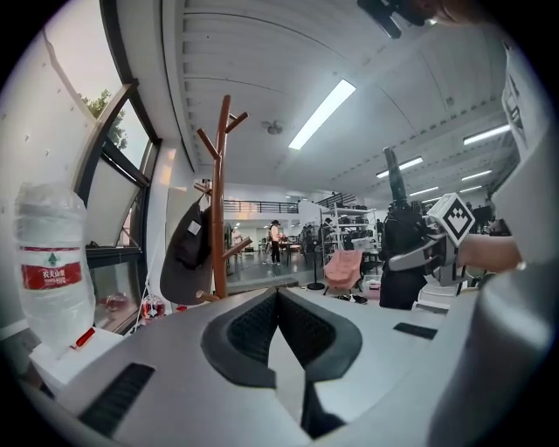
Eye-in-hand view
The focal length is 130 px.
> Locate the coat stand and estimate the distance from the camera (m).
<218, 202>, 0.33 meters
